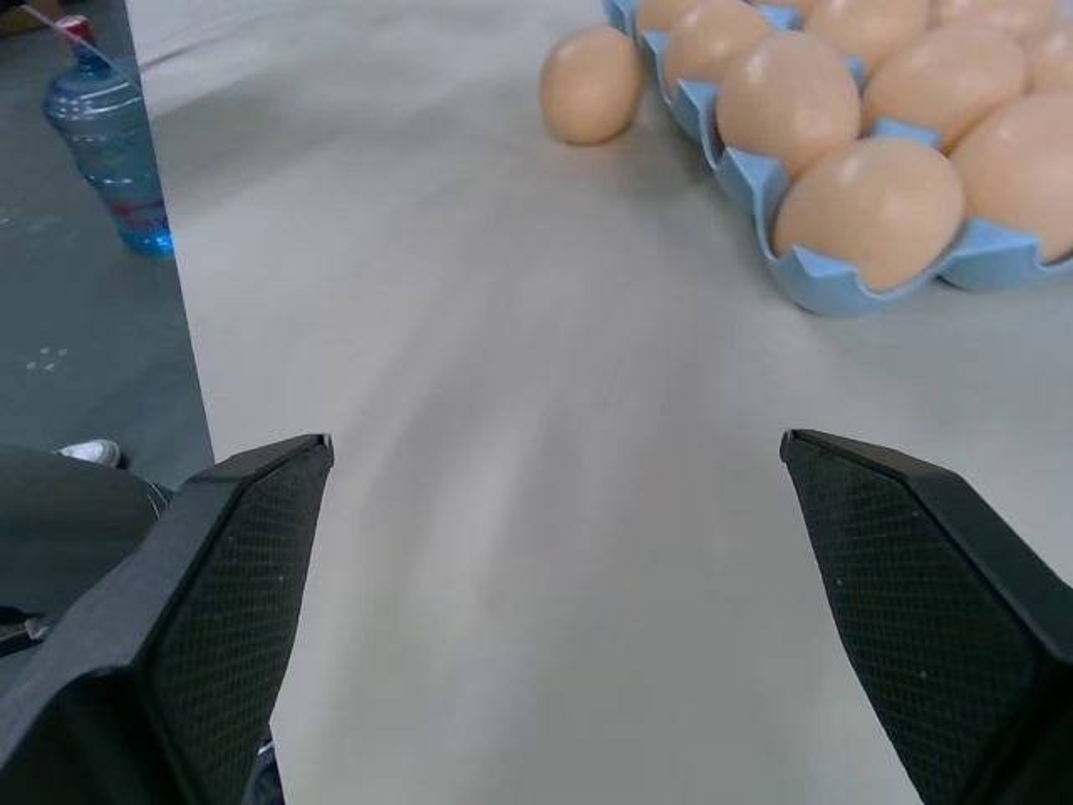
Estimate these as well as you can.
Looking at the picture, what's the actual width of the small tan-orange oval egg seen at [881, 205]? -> Looks like 4.2 cm.
